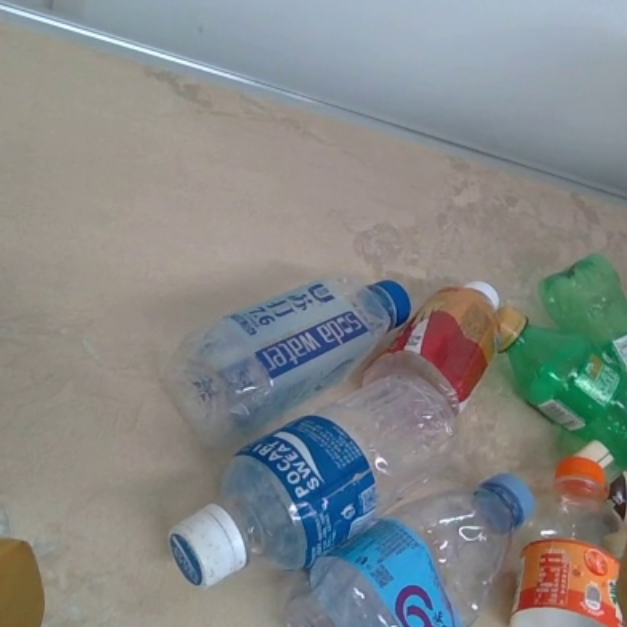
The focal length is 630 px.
[request] Please find the distance between the blue-labelled bottle at (x=240, y=371) and the gripper's fingertips. (in inches)
[reply] 8.3 inches, roughly.
[request] Determine the left-right offset of the green bottle at (x=583, y=392) from the fingertips. (in inches)
[reply] Something like 7.1 inches to the right.
[request] Along the approach axis only, how far from the fingertips to the green bottle at (x=583, y=392)? (in inches)
[reply] Roughly 11.8 inches ahead of the tips.
